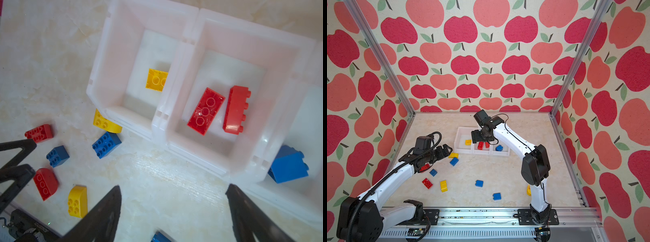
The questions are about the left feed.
[request] Which way is the white bins located at [125, 41] from the hand, and how far along each of the hand's axes?
[A] 7.6 cm right, 8.9 cm down, 18.7 cm forward
[B] 7.6 cm left, 8.9 cm down, 18.7 cm forward
[C] 7.6 cm left, 8.9 cm up, 18.7 cm forward
[D] 7.6 cm right, 8.9 cm up, 18.7 cm forward
[reply] [C] 7.6 cm left, 8.9 cm up, 18.7 cm forward
